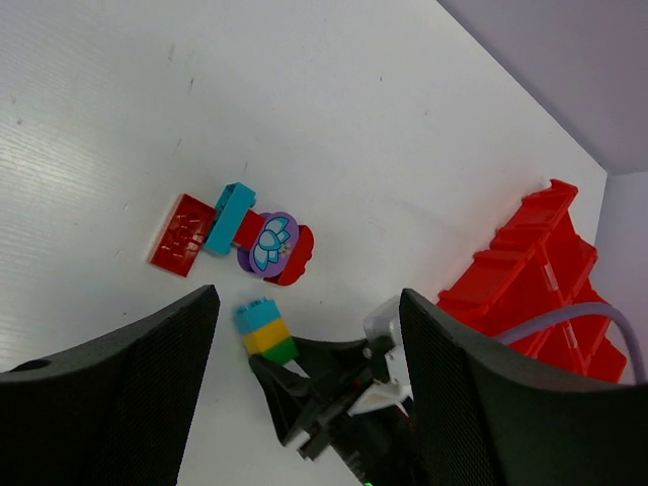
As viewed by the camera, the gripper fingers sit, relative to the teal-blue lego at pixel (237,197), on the right.
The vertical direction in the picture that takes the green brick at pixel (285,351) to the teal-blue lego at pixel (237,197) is up.
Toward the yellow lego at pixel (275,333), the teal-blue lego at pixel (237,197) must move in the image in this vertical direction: down.
